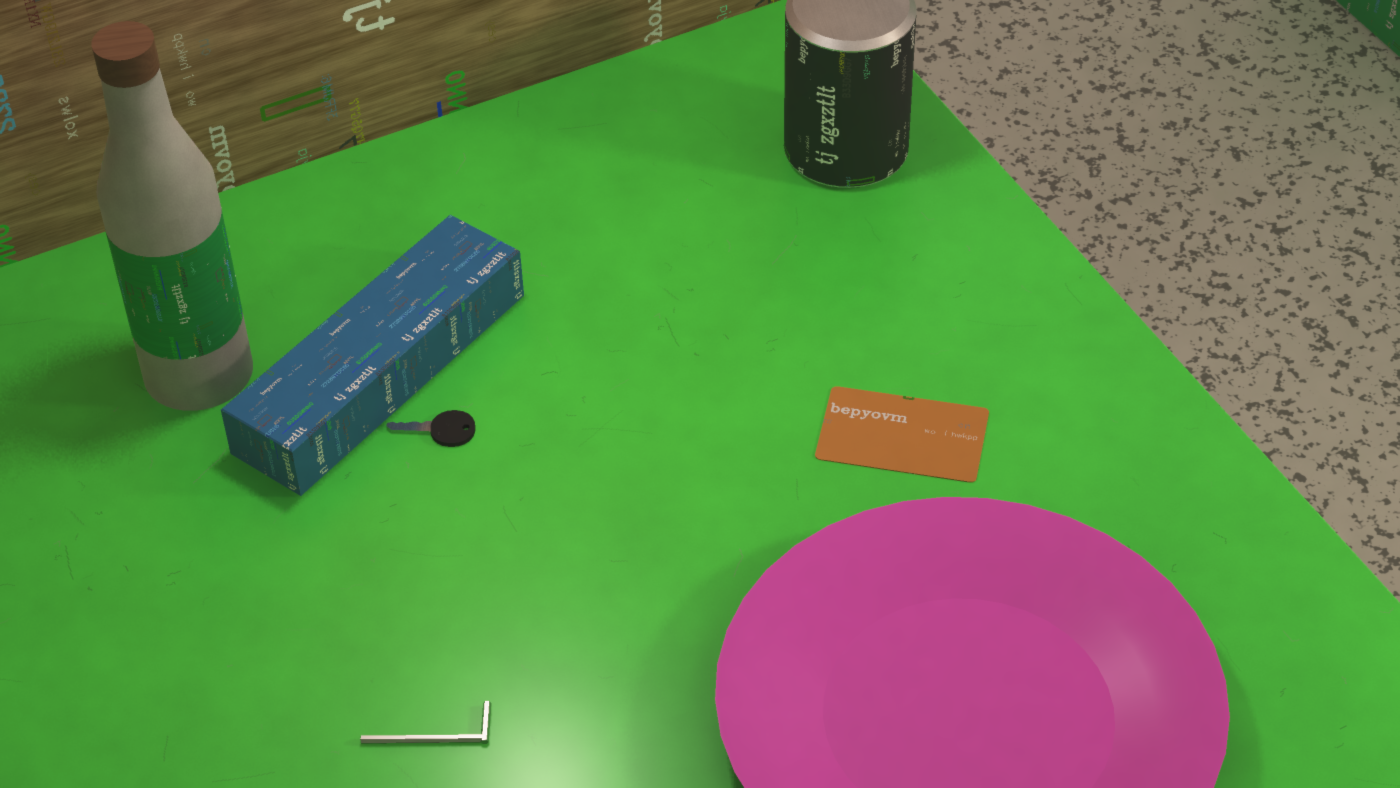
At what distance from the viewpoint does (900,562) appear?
129.0 cm

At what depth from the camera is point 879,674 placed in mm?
1252

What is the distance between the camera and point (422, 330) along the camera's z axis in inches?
54.10

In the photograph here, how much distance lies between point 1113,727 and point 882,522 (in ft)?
0.519

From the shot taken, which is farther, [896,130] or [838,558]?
[896,130]

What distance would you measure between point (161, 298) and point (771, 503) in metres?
0.333

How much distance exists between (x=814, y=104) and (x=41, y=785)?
1.864ft

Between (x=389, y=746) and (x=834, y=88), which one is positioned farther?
(x=834, y=88)

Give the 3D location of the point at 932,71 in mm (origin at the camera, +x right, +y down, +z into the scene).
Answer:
(252, -349, 2769)

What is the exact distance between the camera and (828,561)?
128.4cm

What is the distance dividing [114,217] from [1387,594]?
66.8 centimetres

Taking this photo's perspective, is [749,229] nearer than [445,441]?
No

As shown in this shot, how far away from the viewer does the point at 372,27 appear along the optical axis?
1479mm

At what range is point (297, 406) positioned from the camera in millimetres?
1337

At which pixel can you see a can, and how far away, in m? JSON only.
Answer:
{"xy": [848, 88], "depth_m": 1.439}

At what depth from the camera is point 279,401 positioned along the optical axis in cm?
134.0

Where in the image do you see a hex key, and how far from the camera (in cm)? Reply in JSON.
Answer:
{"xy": [438, 738], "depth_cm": 123.1}

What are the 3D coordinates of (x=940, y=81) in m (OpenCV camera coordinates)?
(0.259, -0.337, 2.757)

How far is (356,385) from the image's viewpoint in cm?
134.7
